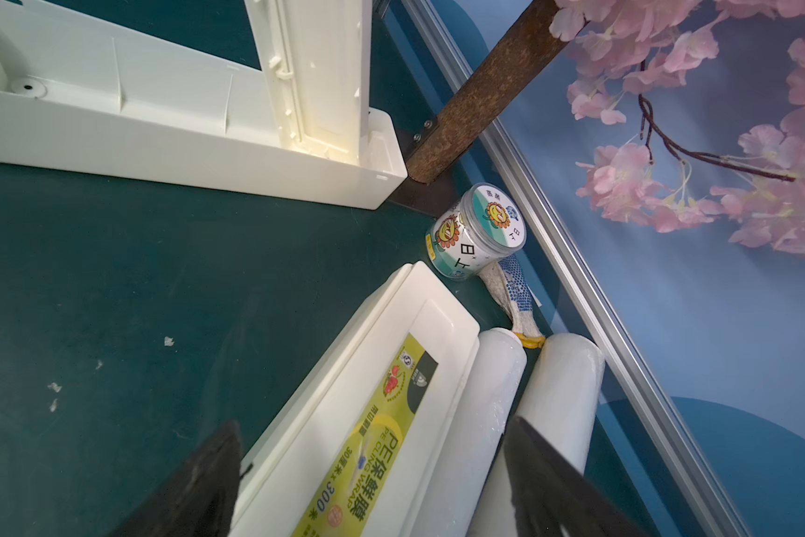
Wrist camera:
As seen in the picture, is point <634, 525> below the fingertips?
Yes.
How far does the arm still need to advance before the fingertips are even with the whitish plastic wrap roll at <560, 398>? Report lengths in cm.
Approximately 18.4cm.
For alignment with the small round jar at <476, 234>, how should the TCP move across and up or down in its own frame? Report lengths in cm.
Right 11.7cm, down 3.7cm.
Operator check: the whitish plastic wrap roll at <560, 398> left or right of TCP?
Right.
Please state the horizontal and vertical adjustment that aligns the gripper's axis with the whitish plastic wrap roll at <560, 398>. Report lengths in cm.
Right 20.8cm, down 18.4cm.
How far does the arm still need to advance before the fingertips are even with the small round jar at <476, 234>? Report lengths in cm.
Approximately 26.0cm.
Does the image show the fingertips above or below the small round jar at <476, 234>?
Below.
